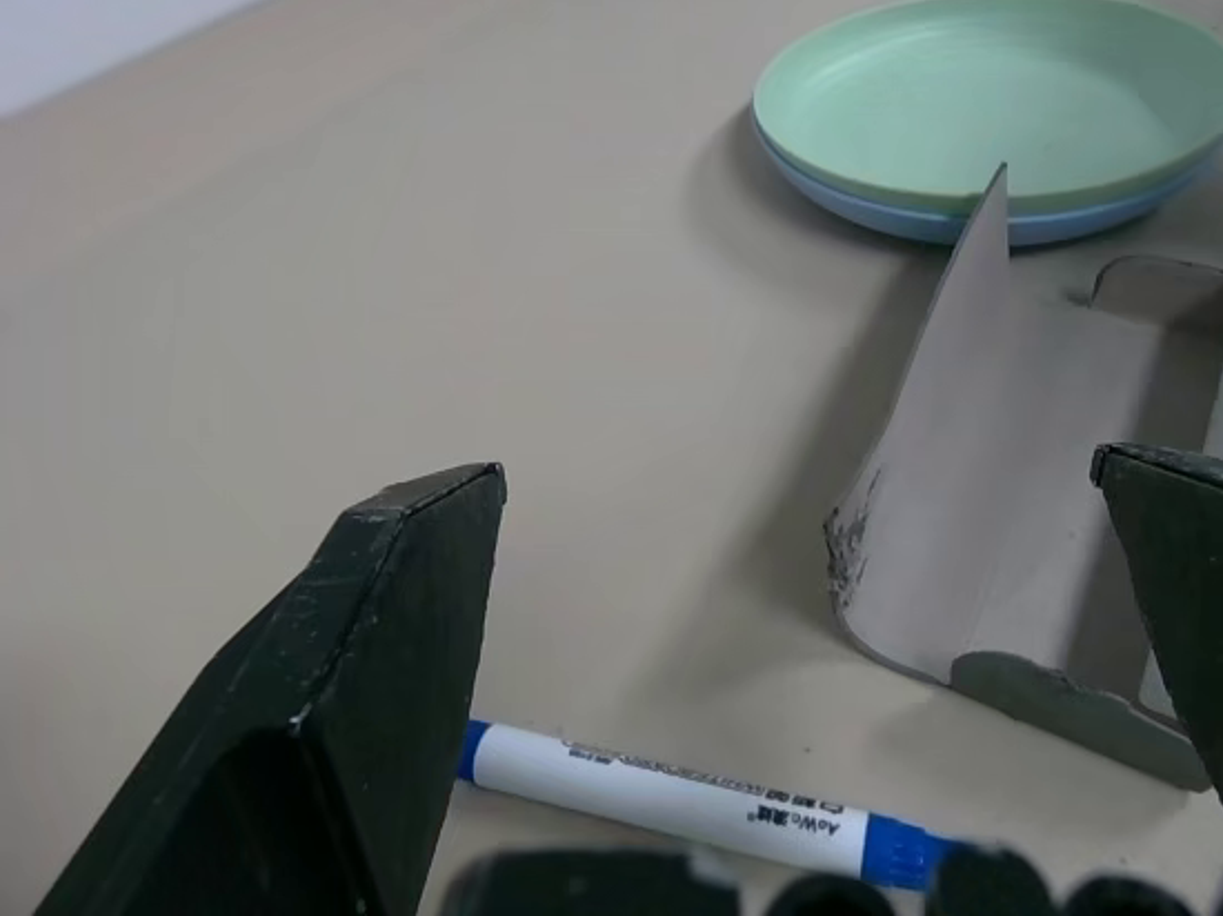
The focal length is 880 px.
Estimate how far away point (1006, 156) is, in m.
0.34
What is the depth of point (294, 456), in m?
0.27
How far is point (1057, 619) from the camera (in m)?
0.20
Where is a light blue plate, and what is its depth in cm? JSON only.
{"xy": [912, 225], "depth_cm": 30.0}
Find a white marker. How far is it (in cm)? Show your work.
Location: (772, 825)
Edge pixels: (700, 841), (715, 776)
Size in the image = √((715 − 700)² + (841 − 776)²) = 67 px
True size ≈ 1.3 cm
Depth = focal length × true size / size in the image = 880 × 1.3 / 67 = 17.1 cm
